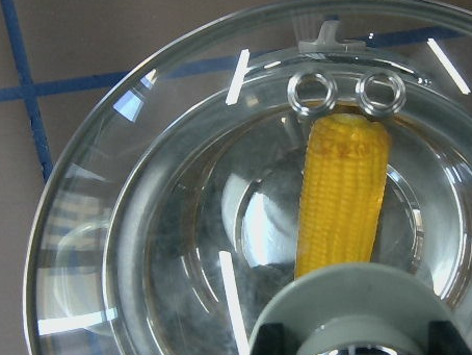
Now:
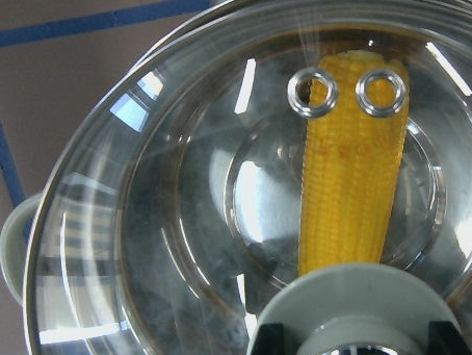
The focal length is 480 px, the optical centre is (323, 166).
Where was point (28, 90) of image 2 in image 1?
[75, 130]
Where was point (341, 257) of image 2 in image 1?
hidden
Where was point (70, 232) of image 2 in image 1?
[109, 255]
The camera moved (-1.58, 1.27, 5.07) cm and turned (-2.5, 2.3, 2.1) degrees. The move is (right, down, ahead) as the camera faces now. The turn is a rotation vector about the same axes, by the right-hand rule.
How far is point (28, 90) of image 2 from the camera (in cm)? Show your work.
Same point in image 1: (75, 130)
Lens distortion: small
With the camera's turn undone = (75, 130) rotated by (2.5, -2.3, -2.1) degrees = (47, 118)
Disparity in y = 118 - 90 = 28 px
Pixels from centre = 118 - 166 = -48 px
Depth = (focal length * move down - pixels from centre * move ahead) / disparity = (480 * 1.27 - (-48) * 5.07) / 28 = (609.6 - (-243.36)) / 28 = 852.96 / 28 = 30.5 cm
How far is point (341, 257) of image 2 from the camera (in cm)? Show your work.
Same point in image 1: hidden, so can't triangulate
Estimated depth ≈ 24.5 cm
